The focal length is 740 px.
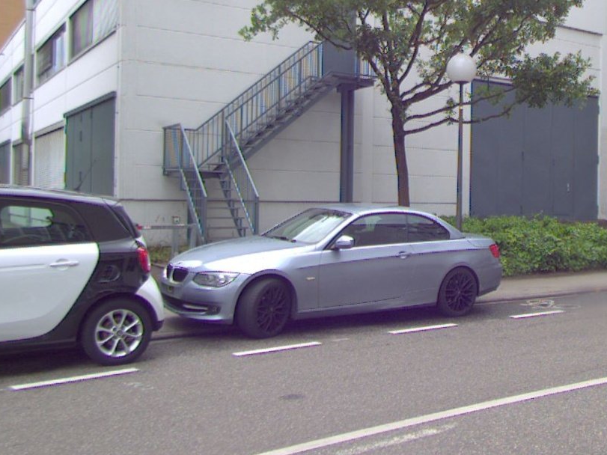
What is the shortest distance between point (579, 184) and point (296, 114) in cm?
1096

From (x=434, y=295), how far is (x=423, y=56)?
994cm

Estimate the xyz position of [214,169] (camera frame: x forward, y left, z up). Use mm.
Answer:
(16795, 1924, 1250)

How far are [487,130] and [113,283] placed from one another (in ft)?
56.4

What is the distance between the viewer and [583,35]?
23.8 meters

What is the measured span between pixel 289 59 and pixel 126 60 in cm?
401

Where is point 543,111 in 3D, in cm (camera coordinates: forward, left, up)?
(2324, -786, 365)

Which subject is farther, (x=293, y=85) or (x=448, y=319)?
(x=293, y=85)

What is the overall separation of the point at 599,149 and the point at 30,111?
66.1ft

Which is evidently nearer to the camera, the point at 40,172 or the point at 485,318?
the point at 485,318

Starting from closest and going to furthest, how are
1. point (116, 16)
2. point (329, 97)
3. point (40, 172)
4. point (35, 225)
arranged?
point (35, 225) → point (116, 16) → point (329, 97) → point (40, 172)

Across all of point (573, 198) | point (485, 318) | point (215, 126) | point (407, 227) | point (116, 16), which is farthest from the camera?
point (573, 198)

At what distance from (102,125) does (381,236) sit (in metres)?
10.9

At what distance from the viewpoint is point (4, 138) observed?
111 feet

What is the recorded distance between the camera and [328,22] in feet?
47.3

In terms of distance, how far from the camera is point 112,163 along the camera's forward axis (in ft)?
55.9

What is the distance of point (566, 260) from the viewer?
46.3ft

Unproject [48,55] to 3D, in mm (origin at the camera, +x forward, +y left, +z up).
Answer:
(25377, 8270, 5490)

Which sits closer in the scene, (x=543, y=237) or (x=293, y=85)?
(x=543, y=237)

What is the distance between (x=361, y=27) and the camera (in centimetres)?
1277

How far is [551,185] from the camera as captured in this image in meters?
23.6

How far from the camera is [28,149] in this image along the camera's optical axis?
92.6 feet

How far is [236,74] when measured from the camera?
18.1 meters
